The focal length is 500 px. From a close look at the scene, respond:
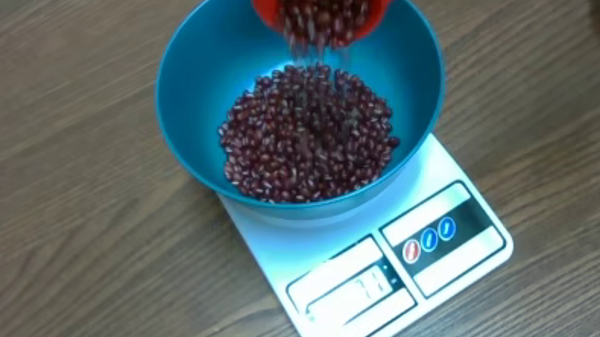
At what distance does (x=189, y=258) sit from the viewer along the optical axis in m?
0.36

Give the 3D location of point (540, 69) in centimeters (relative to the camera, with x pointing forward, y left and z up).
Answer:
(39.2, -19.4, 8.0)

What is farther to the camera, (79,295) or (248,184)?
(79,295)

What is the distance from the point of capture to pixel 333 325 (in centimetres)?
30.6

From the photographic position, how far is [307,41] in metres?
0.26

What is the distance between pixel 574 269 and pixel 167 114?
28.2cm

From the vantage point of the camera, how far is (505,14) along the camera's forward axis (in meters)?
0.42

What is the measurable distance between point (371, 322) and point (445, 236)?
76 mm

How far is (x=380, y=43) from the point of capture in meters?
0.34

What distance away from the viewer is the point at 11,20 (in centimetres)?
49.0

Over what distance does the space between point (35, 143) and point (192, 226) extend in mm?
160

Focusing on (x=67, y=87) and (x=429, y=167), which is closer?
(x=429, y=167)

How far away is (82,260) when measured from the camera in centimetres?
36.9

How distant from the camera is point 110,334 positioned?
34.0 centimetres

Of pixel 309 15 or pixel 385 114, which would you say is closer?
pixel 309 15

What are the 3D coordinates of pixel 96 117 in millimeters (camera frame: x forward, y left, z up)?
(427, 168, 41)

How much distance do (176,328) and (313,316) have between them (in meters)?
0.10
